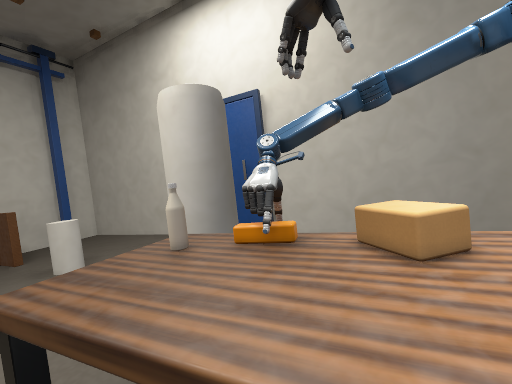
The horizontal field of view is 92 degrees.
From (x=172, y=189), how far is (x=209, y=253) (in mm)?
247

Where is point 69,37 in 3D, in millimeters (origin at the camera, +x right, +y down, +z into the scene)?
(-4156, -3443, 5515)

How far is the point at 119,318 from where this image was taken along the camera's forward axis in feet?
1.319

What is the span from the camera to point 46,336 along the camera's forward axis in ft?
1.351

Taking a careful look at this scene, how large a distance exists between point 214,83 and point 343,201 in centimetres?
316.3

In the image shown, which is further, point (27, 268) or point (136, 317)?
point (27, 268)

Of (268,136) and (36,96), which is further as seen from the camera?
(36,96)

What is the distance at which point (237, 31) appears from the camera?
14.283 feet

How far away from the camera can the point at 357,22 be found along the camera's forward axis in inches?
139.29

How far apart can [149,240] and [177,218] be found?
4.752 meters

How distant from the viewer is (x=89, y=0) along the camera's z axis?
4551 millimetres

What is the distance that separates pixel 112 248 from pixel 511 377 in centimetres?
540.9

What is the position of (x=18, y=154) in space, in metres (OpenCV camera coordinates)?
(-5.081, -0.802, 5.295)

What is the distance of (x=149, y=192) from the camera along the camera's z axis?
5.647 m

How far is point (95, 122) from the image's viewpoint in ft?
20.522

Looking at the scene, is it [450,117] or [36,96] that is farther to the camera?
[36,96]

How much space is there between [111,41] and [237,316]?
7315 millimetres

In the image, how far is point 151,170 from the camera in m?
5.558

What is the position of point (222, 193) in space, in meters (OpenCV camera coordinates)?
(-0.225, 0.010, 1.659)

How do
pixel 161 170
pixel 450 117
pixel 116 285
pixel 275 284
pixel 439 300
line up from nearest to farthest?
pixel 439 300 → pixel 275 284 → pixel 116 285 → pixel 450 117 → pixel 161 170

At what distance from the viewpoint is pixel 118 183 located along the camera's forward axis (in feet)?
19.955

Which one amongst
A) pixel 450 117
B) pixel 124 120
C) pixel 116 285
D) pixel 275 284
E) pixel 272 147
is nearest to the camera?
pixel 275 284

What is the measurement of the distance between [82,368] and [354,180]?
3603 millimetres
